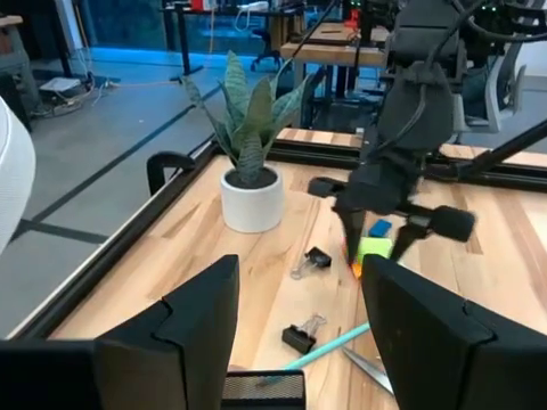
Distance, point 324,112 to point 434,129? Report lengths in m. 3.18
Let me know the depth of point 192,108. Report lengths in m. 3.78
State how much farther from the camera point 122,109 is than point 452,287. Report lengths in m. 3.29
Point 514,218 is how far from the camera? Report lengths in m. 0.61
Does point 324,112 sit beyond the 8 m mark from the camera? Yes or no? no
